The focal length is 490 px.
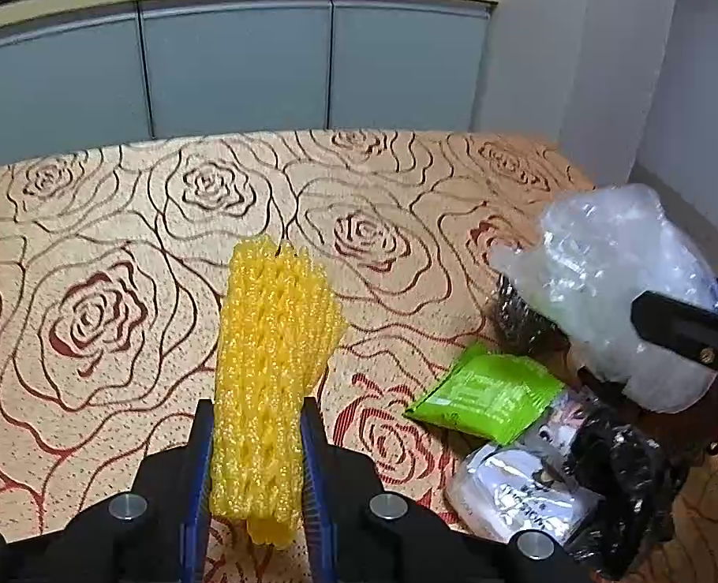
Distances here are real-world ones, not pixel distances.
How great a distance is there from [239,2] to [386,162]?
59.3cm

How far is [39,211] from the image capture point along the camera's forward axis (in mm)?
295

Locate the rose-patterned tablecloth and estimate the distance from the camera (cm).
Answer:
(63, 245), 26.9 cm

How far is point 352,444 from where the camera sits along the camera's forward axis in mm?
200

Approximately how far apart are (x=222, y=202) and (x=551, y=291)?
23.4 cm

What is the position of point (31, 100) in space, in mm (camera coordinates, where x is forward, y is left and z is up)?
(697, 582, 363)

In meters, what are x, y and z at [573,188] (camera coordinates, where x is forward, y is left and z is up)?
(0.410, -0.200, 0.092)

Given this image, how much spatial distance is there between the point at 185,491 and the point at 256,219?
248 millimetres

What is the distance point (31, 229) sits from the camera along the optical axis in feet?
0.913

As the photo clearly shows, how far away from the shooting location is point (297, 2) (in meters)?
0.791

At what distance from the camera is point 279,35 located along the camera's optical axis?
82.0 centimetres

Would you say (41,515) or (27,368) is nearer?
(41,515)

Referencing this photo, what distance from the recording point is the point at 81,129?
2.558 ft

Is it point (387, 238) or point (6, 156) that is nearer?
point (387, 238)

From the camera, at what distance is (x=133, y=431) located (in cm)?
18.7

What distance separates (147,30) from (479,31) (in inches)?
27.51

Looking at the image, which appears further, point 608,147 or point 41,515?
point 608,147

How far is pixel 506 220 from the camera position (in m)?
0.349
